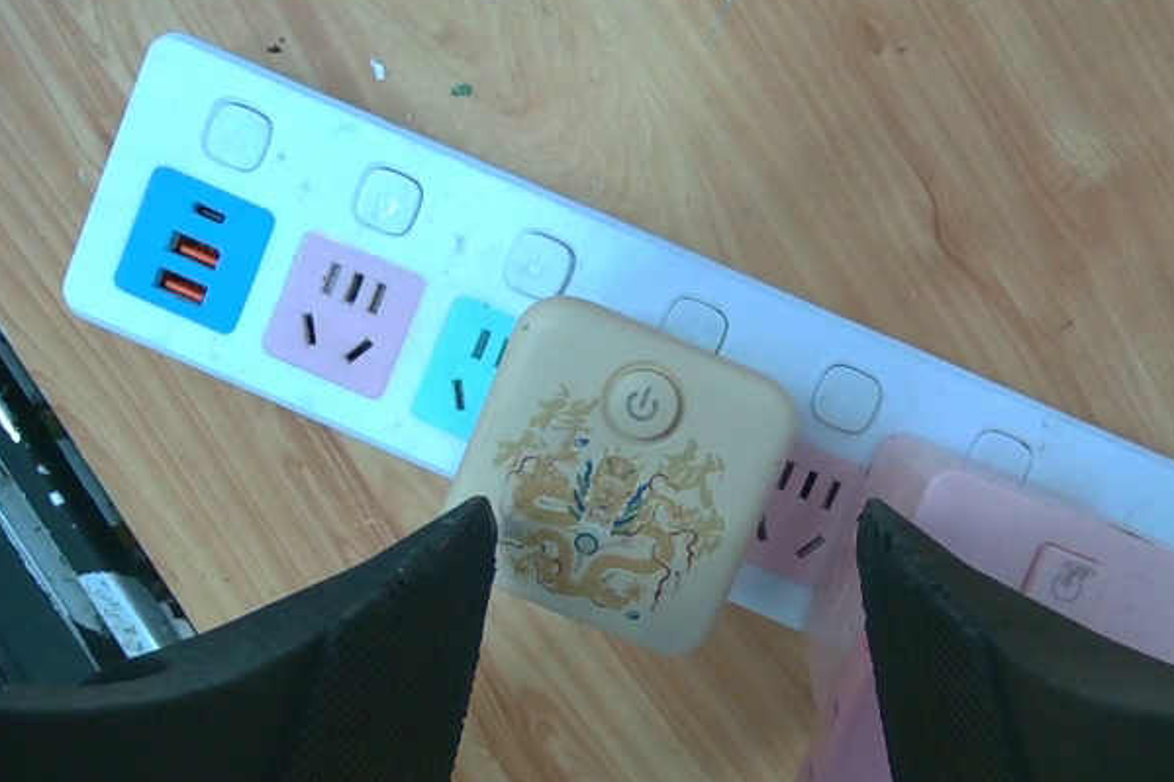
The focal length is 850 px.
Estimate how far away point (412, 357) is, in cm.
21.3
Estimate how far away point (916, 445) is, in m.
0.191
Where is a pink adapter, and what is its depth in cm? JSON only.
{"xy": [1133, 588], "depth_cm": 15.2}
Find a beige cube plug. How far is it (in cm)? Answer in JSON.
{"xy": [637, 432], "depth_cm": 15.3}
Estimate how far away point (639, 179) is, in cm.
24.0
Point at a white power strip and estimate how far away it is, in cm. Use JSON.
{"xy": [291, 181], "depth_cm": 21.1}
